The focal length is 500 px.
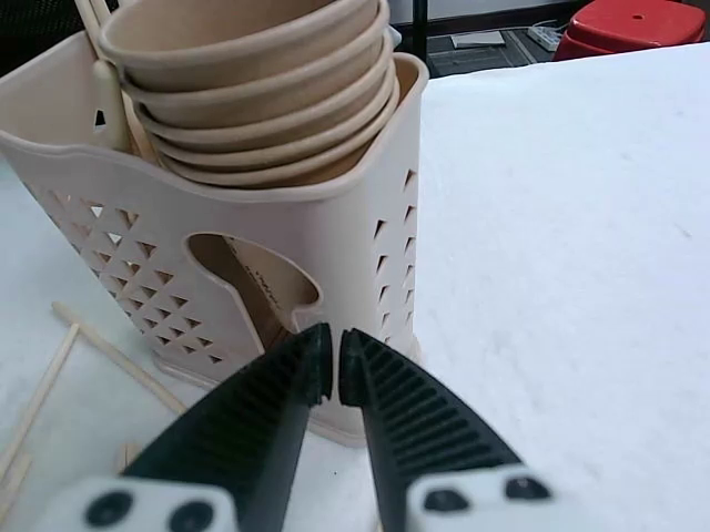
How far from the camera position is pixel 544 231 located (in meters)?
0.321

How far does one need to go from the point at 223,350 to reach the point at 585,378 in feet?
0.582

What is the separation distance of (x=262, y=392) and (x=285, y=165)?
2.16 inches

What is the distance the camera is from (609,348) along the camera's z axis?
262mm

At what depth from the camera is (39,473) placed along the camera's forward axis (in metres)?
0.249

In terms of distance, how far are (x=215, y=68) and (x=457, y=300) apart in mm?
214

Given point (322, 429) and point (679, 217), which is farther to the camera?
point (679, 217)

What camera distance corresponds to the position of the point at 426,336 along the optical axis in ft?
0.916

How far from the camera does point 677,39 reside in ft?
3.509

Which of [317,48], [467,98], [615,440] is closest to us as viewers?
[317,48]

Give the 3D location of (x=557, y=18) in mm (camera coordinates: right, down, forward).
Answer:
(767, -991, 2005)

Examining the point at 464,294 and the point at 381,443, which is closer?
the point at 381,443

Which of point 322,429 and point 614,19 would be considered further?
point 614,19

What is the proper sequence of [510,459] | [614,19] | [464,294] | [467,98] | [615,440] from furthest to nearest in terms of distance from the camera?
[614,19], [467,98], [464,294], [615,440], [510,459]

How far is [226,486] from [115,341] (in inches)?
10.16

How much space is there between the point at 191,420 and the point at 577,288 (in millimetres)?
247

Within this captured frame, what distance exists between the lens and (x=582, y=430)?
0.775ft

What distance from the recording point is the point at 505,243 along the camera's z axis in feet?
1.043

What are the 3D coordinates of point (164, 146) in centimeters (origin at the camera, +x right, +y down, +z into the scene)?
(-5.2, -3.1, 13.1)

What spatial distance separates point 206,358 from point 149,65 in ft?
0.547

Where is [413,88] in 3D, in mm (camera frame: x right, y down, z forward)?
(14, -53, 149)

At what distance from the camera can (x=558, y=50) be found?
3.954 feet

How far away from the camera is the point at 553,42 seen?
187.3cm
